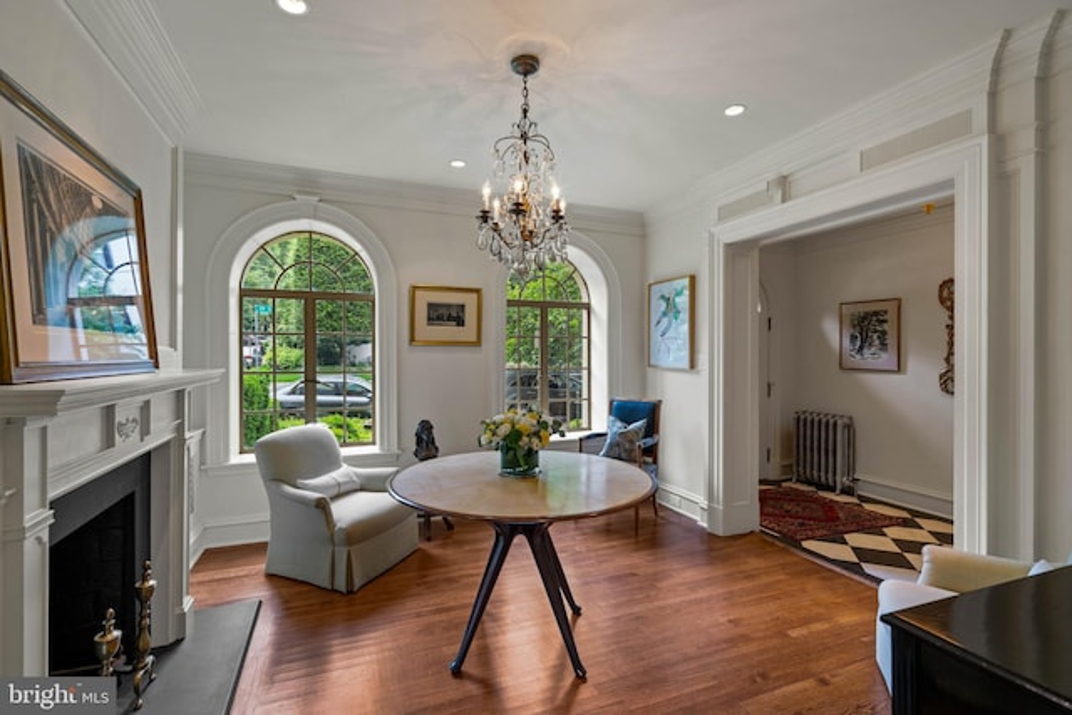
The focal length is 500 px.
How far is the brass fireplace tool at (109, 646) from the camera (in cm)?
170.6
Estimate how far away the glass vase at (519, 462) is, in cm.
251.0
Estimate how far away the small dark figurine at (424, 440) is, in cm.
391.6
